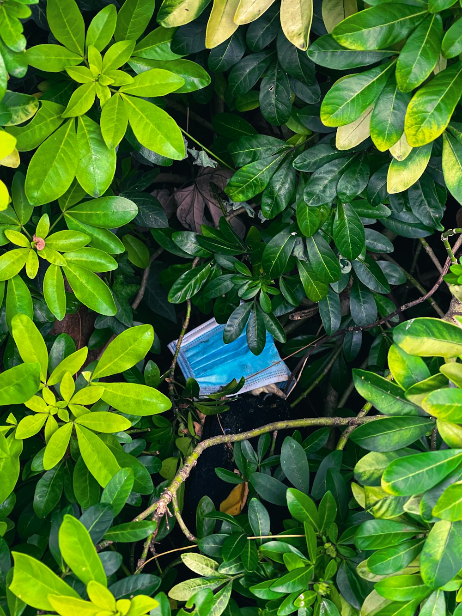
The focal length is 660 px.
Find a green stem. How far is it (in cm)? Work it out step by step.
Location: (318, 378)
Opposite edges: (293, 408), (342, 347)
Span in the image = √((342 - 293)² + (408 - 347)²) = 78 px
Real span ≈ 11.7 cm
Distance = focal length · real span / span in the image = 660 · 11.7 / 78 = 99.0 cm
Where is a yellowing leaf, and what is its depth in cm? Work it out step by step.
Location: (408, 169)
Opposite edges: (387, 190), (432, 143)
Span in the image = √((432 - 387)² + (190 - 143)²) = 65 px
Real span ≈ 6.7 cm
Distance = focal length · real span / span in the image = 660 · 6.7 / 65 = 68.0 cm
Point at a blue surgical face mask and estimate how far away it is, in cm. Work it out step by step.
Location: (227, 360)
Opposite edges: (168, 347), (289, 373)
Span in the image = √((289 - 168)² + (373 - 347)²) = 124 px
Real span ≈ 18.2 cm
Distance = focal length · real span / span in the image = 660 · 18.2 / 124 = 96.9 cm
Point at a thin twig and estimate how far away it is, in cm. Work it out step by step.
Location: (223, 440)
Opposite edges: (100, 545), (380, 415)
Span in the image = √((380 - 100)² + (545 - 415)²) = 309 px
Real span ≈ 36.1 cm
Distance = focal length · real span / span in the image = 660 · 36.1 / 309 = 77.1 cm
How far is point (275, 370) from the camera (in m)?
0.963
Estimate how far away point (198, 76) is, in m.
0.692
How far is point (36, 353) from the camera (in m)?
0.672
